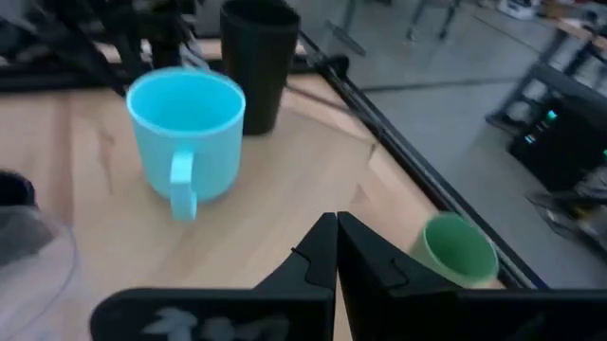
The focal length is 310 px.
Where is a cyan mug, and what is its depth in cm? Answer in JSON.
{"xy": [184, 100], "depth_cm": 27.4}
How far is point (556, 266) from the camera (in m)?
1.666
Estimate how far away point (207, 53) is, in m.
0.756
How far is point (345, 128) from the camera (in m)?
0.665
